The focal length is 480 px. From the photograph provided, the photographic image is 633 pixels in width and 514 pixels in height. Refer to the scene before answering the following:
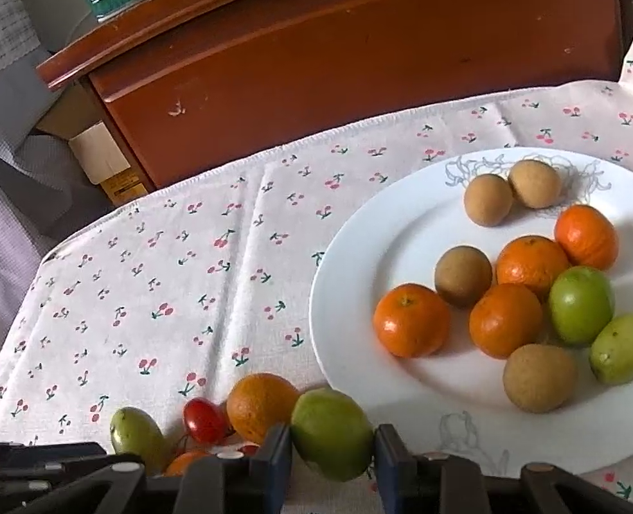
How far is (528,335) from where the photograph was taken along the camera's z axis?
17.2cm

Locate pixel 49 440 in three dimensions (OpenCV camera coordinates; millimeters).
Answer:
(-173, 111, 254)

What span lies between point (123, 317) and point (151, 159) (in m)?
0.16

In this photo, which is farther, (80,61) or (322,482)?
(80,61)

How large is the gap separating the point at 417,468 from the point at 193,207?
33.2 cm

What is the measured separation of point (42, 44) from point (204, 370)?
2.223ft

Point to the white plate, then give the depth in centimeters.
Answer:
[337,302], 23.5 centimeters

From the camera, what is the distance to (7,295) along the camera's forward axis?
22.10 inches

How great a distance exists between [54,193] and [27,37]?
26.3 cm

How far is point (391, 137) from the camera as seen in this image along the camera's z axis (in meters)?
0.36

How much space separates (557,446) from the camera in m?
0.14

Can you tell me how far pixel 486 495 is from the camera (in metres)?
0.07

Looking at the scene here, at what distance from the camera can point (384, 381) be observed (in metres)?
0.19

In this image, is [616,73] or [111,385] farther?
[616,73]

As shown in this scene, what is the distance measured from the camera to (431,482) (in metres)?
0.09

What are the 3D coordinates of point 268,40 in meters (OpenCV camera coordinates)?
(-0.037, -0.165, 0.336)

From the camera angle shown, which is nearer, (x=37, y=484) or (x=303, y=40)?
(x=37, y=484)

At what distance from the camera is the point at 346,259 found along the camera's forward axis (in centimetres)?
25.6

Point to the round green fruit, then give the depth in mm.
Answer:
(333,443), 130 mm
